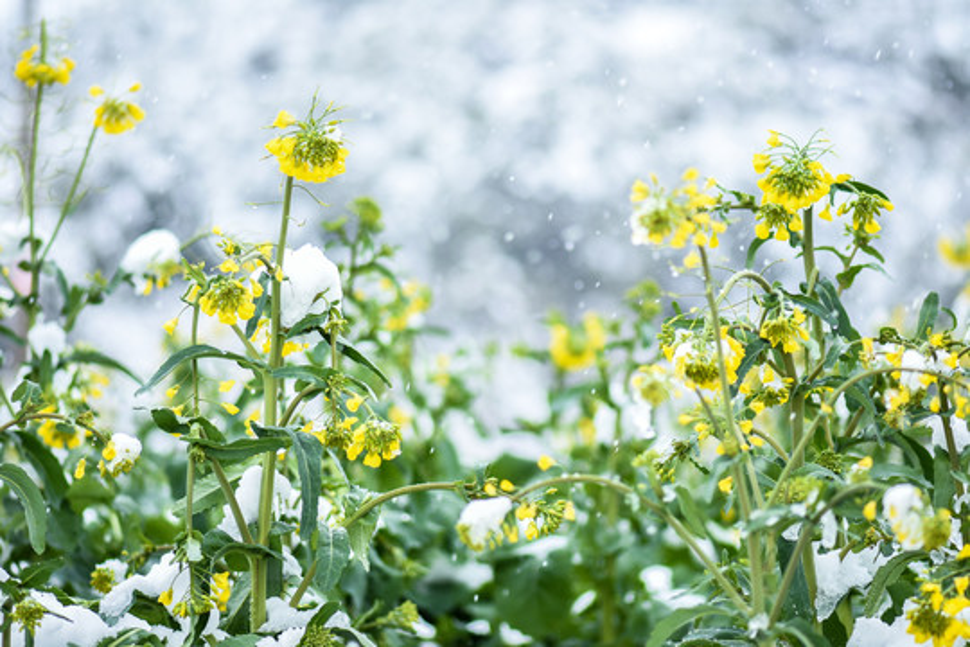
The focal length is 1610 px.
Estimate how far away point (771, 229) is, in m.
1.093
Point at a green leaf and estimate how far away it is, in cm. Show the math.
Location: (198, 354)
Endpoints: (135, 392), (264, 363)
Size in pixels = sqrt((264 - 135)**2 + (392 - 363)**2) = 132 px
Physical size ~ 8.4 cm
Depth = focal length * physical size / size in pixels = 1610 * 8.4 / 132 = 102.5 cm
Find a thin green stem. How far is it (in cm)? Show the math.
Location: (272, 421)
Endpoints: (254, 629), (286, 177)
Size in pixels = sqrt((286 - 254)**2 + (629 - 177)**2) = 453 px
Physical size ~ 30.1 cm
Depth = focal length * physical size / size in pixels = 1610 * 30.1 / 453 = 107.0 cm
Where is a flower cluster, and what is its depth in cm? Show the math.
Location: (676, 212)
Endpoints: (633, 211), (726, 225)
Size in pixels = sqrt((726 - 633)**2 + (225 - 211)**2) = 94 px
Physical size ~ 5.6 cm
Depth = focal length * physical size / size in pixels = 1610 * 5.6 / 94 = 95.9 cm
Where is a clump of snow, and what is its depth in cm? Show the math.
Location: (308, 284)
Endpoints: (295, 324), (318, 248)
Size in pixels = sqrt((318 - 295)**2 + (324 - 248)**2) = 79 px
Physical size ~ 5.2 cm
Depth = focal length * physical size / size in pixels = 1610 * 5.2 / 79 = 106.0 cm
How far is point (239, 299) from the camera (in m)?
1.012
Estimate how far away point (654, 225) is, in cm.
94.9
